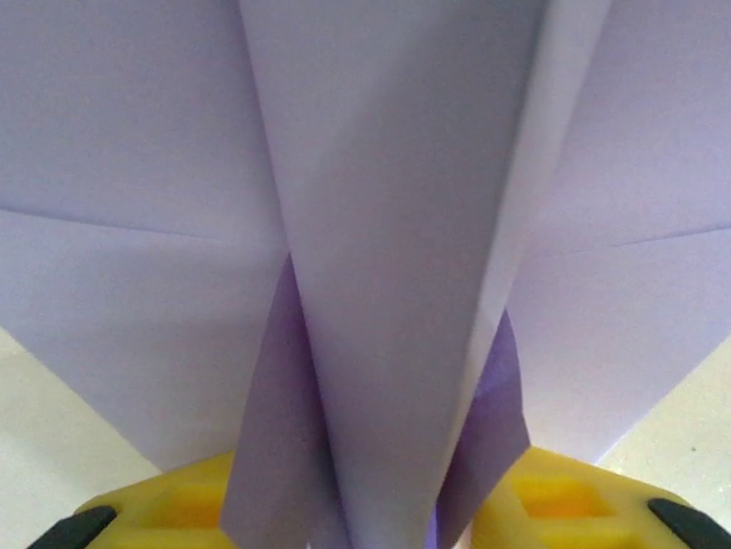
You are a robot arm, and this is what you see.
Q1. So how far away from us is the paper plane at (x=383, y=282) in this picture? Measure in inches.
A1. About 2.3 inches from the camera.

Q2. From this vantage point, how far off is the spot at (x=122, y=123)? Measure in inches.
A2. Depth: 2.7 inches.

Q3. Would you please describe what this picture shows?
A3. A close-up view of a pale lilac folded paper plane above a light surface, with yellow, black-tipped gripper fingers at the bottom edge.

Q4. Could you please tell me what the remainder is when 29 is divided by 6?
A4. The remainder is 5

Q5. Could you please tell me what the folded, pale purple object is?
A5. A paper plane

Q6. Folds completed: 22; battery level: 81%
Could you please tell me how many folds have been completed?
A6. 22 folds have been completed.

Q7. Find the depth of the spot at (x=184, y=131). Measure in inches.
A7. Estimated at 2.8 inches.

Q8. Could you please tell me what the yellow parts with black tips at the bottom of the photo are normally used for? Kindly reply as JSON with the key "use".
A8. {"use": "gripping and holding objects"}

Q9. How far back from the lens is the spot at (x=268, y=167)? Measure in inches.
A9. About 2.9 inches.

